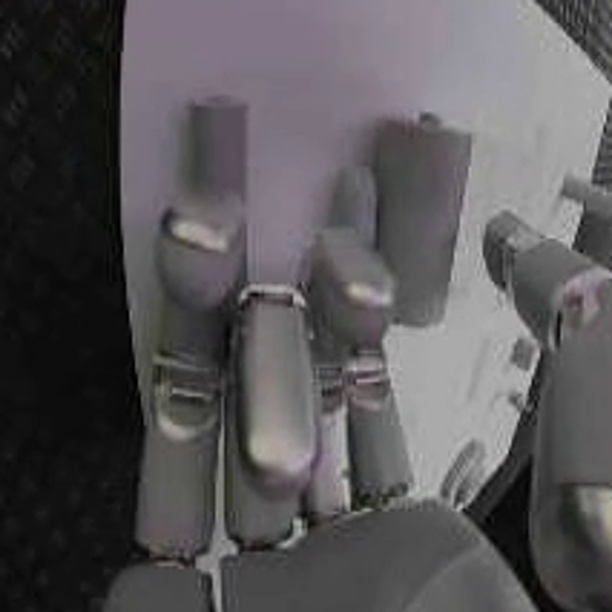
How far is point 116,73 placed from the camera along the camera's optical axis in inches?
3.43

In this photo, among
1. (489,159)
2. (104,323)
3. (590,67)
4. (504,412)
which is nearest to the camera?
(104,323)

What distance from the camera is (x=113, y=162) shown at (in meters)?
0.095

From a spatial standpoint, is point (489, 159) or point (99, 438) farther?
point (489, 159)

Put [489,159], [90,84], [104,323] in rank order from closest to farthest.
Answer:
[90,84], [104,323], [489,159]

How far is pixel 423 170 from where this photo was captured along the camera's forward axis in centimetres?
11.5

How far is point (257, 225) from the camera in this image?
0.394ft

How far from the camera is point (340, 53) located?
11.3 cm

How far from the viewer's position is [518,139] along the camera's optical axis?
18.7 centimetres

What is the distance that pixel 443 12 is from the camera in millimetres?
127

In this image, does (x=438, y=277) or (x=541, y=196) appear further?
(x=541, y=196)

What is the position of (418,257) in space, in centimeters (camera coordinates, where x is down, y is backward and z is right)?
(-1.3, -12.6, 3.8)

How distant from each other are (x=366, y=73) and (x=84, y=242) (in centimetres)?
9.6

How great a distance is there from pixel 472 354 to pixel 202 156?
218 mm

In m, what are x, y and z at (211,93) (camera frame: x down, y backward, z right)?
(-0.044, -0.098, -0.027)

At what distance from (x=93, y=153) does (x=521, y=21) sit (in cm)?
19.4

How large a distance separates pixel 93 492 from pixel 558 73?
0.298 metres

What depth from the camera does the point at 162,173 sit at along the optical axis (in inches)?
3.88

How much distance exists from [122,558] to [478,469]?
29.3cm

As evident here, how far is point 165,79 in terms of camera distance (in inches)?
3.53

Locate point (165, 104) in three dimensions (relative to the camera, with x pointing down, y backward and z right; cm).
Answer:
(-4.0, -9.2, -3.8)

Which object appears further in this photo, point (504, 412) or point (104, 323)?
point (504, 412)
